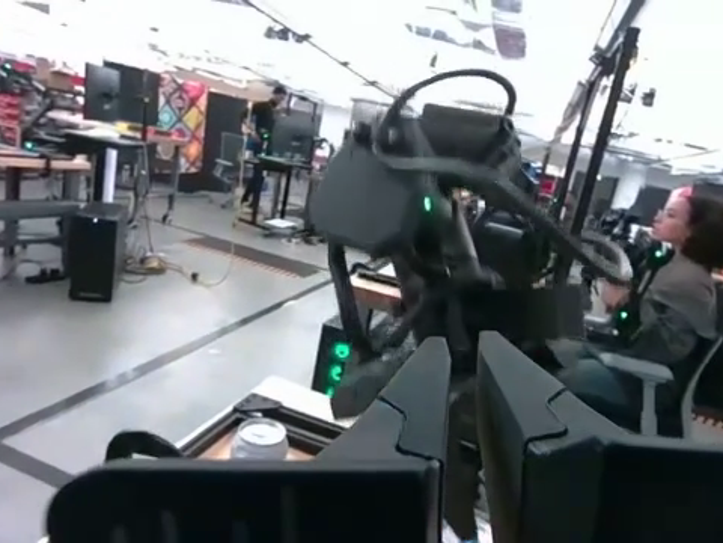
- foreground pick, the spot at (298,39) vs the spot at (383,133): spot at (383,133)
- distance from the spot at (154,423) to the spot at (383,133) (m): 2.28
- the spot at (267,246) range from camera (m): 5.60
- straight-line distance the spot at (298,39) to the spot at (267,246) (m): 2.30
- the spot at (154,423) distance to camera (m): 2.21
